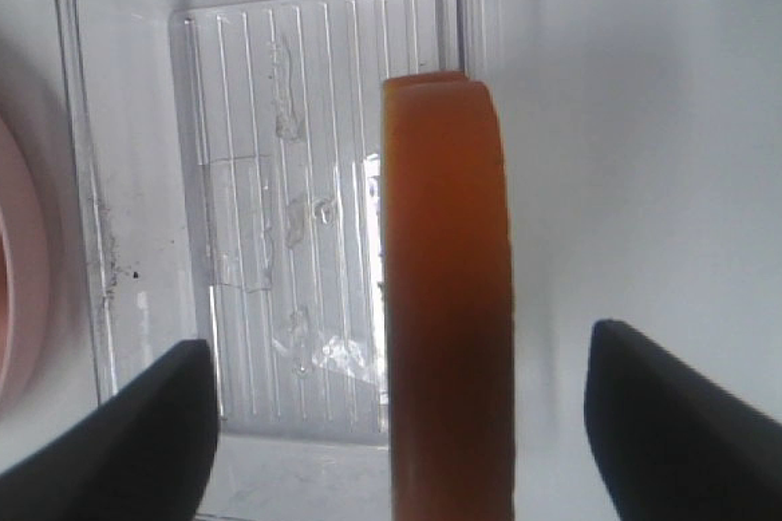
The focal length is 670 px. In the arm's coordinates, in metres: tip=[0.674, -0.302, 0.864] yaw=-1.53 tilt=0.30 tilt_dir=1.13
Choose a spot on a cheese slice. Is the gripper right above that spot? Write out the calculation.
Cheese slice: pixel (446, 243)
Spot straight below the gripper: (389, 378)
Gap right in the image ≈ 0.011 m
Gap up in the image ≈ 0.029 m
Image right, in the arm's axes = (cos(yaw), sin(yaw)) = (cos(-1.53), sin(-1.53)) = (0.041, -0.999)
Image up, in the arm's axes = (-sin(yaw), cos(yaw)) = (0.999, 0.041)
Move = gap right * image right + gap up * image up = 0.011 * (0.041, -0.999) + 0.029 * (0.999, 0.041) = (0.029, -0.010) m
Target = tip + move = (0.674, -0.302) + (0.029, -0.010) = (0.703, -0.312) m
Distance to move = sqrt(0.029^2 + (-0.010)^2) = 0.031 m
Lined up (within 0.02 m)? 0.031 >= 0.02, so no
